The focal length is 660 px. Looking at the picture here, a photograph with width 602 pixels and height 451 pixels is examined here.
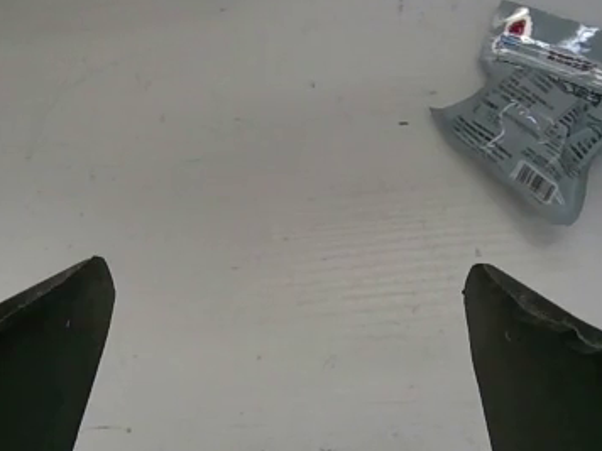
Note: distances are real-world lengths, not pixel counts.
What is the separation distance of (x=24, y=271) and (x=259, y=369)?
136 millimetres

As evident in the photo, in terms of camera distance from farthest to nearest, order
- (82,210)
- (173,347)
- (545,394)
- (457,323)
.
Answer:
(82,210) → (173,347) → (457,323) → (545,394)

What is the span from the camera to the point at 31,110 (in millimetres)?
368

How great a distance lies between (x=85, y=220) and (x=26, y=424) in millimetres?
253

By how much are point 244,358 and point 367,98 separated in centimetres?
14.3

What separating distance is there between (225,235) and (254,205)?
0.021 m

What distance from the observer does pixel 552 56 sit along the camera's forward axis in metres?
0.307

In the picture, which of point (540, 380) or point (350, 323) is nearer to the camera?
point (540, 380)

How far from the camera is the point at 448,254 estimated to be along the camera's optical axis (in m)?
0.314

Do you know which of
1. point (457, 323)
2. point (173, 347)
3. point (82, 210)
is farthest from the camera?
point (82, 210)

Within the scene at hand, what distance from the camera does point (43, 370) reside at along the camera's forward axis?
115 mm

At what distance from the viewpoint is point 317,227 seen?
1.075 ft

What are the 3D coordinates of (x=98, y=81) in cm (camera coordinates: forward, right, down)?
(36.4, -11.1, -7.9)

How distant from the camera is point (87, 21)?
373 millimetres

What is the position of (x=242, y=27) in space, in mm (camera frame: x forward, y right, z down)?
(356, -31, -107)

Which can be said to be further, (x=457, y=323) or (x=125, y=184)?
(x=125, y=184)

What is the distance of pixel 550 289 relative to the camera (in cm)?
30.3

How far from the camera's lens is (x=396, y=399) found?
30.6 cm

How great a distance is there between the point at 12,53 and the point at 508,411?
354mm

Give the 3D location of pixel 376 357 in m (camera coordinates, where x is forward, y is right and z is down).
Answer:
(0.311, 0.035, 0.061)

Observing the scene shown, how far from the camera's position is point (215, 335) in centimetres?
32.6

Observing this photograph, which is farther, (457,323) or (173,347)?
(173,347)

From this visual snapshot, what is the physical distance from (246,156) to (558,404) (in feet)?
0.859
